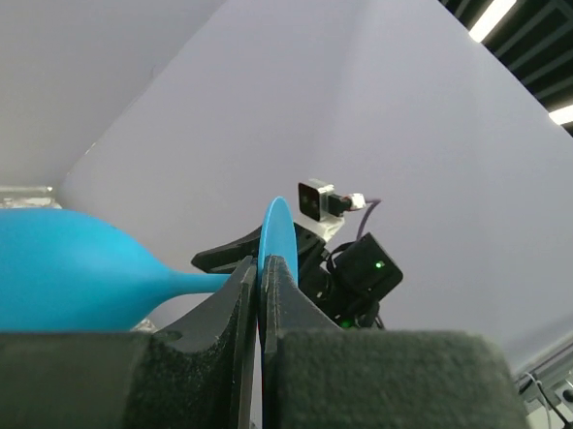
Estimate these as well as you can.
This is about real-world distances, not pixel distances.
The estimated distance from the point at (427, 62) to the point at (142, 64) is 0.609 metres.
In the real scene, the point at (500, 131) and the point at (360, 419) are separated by 0.848 metres, point to point.
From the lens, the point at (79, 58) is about 0.705 metres away.
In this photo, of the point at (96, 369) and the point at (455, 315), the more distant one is the point at (455, 315).
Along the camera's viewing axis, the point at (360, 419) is 0.029 metres out.
